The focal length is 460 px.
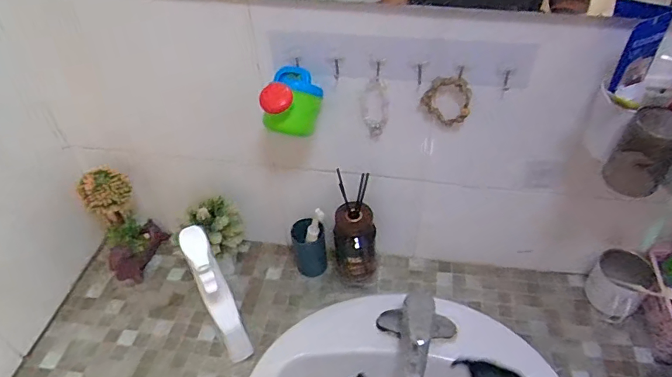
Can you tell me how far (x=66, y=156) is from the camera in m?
0.833

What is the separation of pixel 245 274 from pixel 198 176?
0.197 m

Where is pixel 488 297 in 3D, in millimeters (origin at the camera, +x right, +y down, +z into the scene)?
(262, 188, 781)

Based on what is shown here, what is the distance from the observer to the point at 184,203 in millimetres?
858

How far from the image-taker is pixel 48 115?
2.425 ft

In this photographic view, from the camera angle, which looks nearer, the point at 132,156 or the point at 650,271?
the point at 650,271

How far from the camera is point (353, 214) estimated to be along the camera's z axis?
0.734 metres

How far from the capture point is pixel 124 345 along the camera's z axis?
77.2 centimetres

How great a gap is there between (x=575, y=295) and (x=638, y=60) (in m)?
0.425

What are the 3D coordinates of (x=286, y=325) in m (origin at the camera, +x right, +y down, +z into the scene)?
(-0.083, 0.232, 0.785)

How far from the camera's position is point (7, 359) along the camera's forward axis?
2.365 ft

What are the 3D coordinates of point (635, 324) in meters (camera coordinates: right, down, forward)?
(0.476, 0.217, 0.713)

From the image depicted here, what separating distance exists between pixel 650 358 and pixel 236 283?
26.75 inches

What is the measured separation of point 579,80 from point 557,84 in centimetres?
2.6

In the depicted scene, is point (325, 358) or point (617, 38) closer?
point (617, 38)

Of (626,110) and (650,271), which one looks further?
(650,271)

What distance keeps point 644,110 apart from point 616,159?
0.080m

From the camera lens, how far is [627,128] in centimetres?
50.8

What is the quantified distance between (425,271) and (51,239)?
2.114 feet

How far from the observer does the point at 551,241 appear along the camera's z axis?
76.9cm

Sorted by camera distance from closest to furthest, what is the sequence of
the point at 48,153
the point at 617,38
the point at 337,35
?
the point at 617,38 → the point at 337,35 → the point at 48,153

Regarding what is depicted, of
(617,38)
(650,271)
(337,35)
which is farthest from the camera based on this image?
(650,271)

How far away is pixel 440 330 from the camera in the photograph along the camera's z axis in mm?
727
